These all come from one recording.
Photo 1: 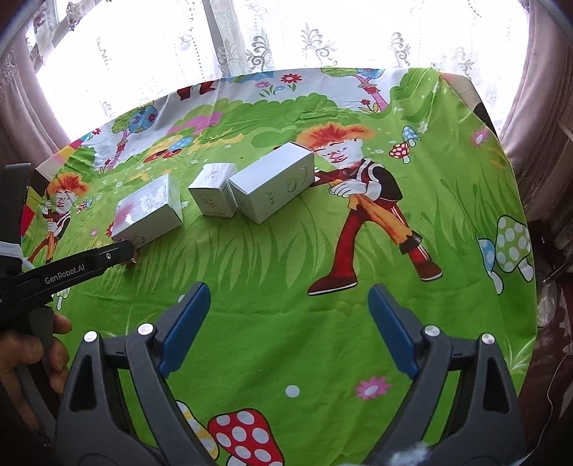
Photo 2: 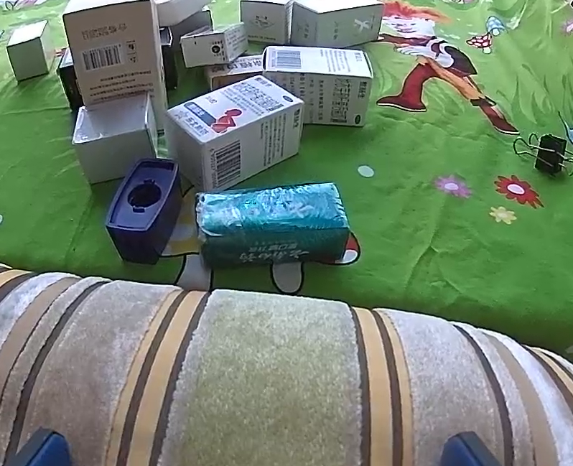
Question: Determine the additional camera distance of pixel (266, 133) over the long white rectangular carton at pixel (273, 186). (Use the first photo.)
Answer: Roughly 0.126 m farther from the camera.

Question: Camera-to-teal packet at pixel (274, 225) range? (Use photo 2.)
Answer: Around 0.199 m.

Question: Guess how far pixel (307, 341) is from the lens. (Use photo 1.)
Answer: 0.142 m.

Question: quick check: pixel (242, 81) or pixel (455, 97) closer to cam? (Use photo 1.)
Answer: It's pixel (455, 97).

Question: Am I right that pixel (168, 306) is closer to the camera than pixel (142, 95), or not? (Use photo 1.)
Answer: Yes

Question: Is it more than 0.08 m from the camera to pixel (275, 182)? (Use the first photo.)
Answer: Yes

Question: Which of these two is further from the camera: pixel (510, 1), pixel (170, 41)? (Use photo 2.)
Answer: It's pixel (510, 1).

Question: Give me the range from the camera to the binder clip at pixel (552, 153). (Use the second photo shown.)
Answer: 0.277 m.

